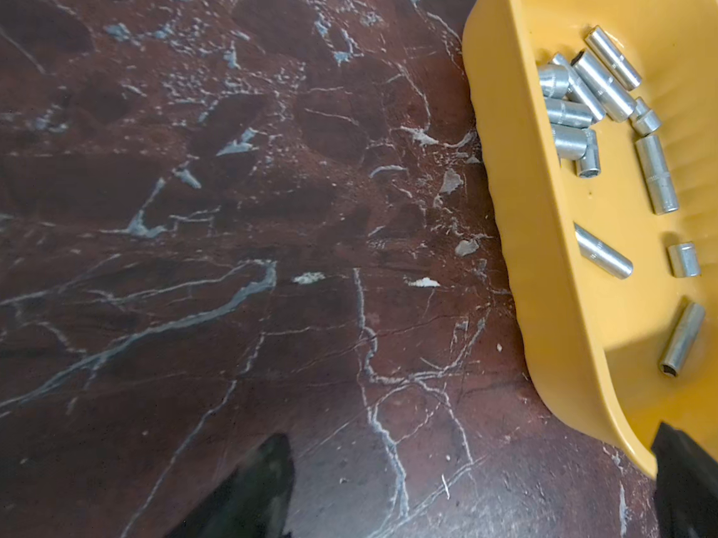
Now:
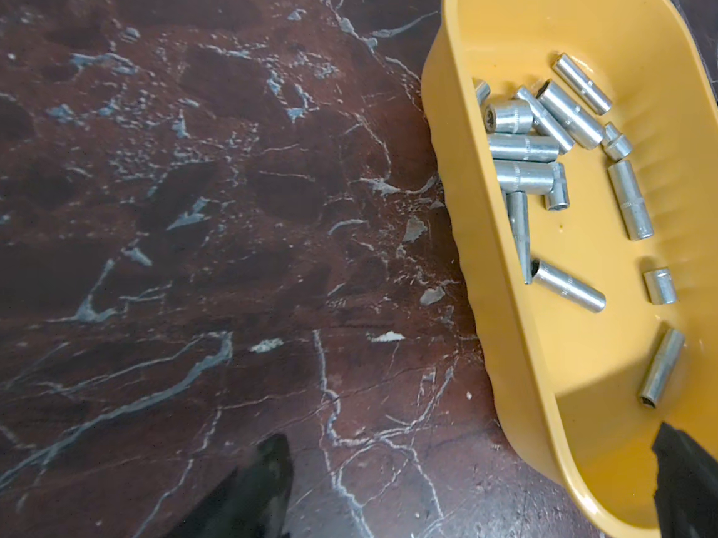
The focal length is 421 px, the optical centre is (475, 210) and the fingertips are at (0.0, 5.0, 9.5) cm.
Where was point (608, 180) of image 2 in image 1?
[634, 154]
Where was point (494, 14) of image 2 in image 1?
out of view
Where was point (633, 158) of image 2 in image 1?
[661, 134]
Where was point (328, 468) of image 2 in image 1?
[364, 403]
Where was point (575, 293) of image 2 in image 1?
[604, 257]
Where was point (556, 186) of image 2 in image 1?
[588, 152]
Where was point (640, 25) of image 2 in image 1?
[674, 1]
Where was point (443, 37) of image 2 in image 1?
out of view
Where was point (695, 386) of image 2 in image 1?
[715, 359]
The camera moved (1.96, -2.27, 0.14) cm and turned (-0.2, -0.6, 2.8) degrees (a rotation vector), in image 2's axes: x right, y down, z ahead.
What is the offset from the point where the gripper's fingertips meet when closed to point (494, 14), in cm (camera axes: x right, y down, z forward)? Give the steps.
Same point in image 1: out of view, so can't triangulate
Depth ≈ 23.2 cm
Right of the camera ≈ 1.0 cm
Down from the camera ≈ -10.2 cm
From the fingertips = (right, down, depth) − fingertips = (1.0, -10.2, 23.2) − (0.0, 5.0, 9.5) = (1.0, -15.2, 13.7) cm
Between the fingers? no
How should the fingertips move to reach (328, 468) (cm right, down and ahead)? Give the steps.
Same point in image 1: (364, 403)
Lens distortion: small
Without the rotation = (364, 403) rotated by (0.2, 0.6, -2.8) degrees = (378, 406)
Shift in y = 406 − 468 = -62 px
Pixels from centre = 406 − 210 = 196 px
Depth = (focal length × move down − pixels from centre × move ahead) / shift = (421 × (-2.27) − 196 × 0.14) / (-62) = (-955.67 − 27.44) / (-62) = -983.11 / (-62) = 15.9 cm
Right of the camera ≈ -5.6 cm
Down from the camera ≈ 9.1 cm
From the fingertips = (right, down, depth) − fingertips = (-5.6, 9.1, 15.9) − (0.0, 5.0, 9.5) = (-5.6, 4.1, 6.4) cm
Between the fingers? no
